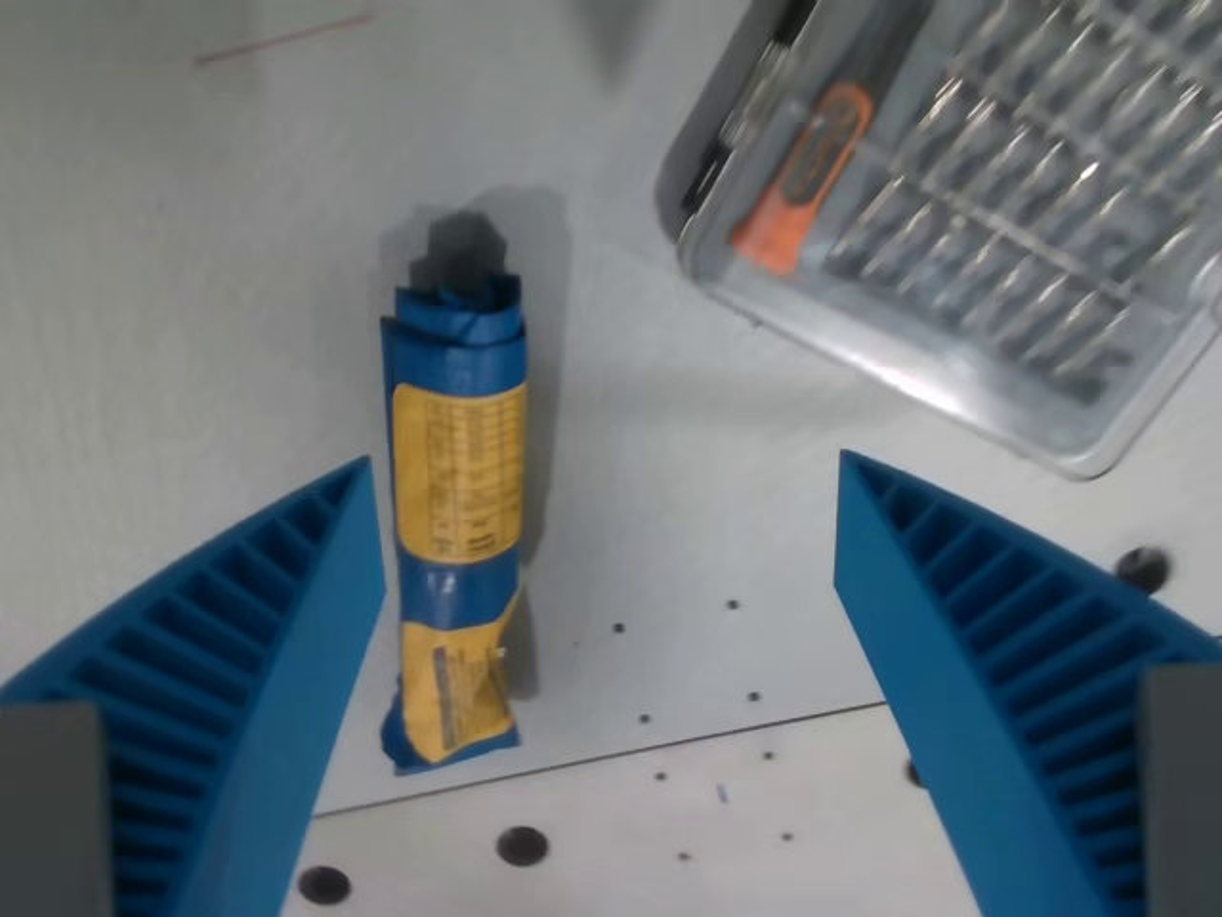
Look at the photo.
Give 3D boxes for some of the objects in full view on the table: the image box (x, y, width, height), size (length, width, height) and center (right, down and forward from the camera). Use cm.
1. blue and yellow packet: [382, 275, 145, 499]; [14.3, 3.8, 3.4]; [-4.3, 2.0, 32.1] cm

